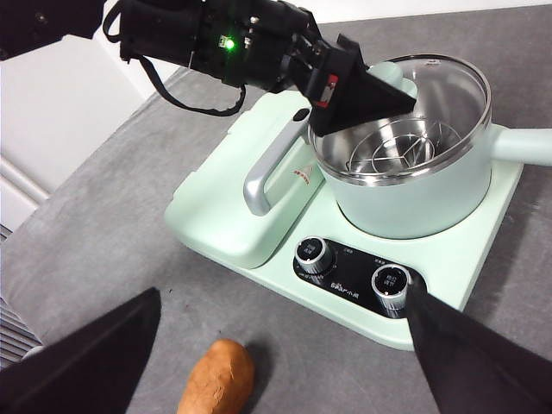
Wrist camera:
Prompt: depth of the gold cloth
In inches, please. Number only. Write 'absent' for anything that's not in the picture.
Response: absent

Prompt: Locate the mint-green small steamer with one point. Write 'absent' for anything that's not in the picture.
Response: (414, 194)

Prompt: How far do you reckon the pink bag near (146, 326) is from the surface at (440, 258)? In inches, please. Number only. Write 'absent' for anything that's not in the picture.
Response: absent

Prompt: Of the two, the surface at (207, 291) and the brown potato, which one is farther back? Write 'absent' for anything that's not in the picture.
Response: surface at (207, 291)

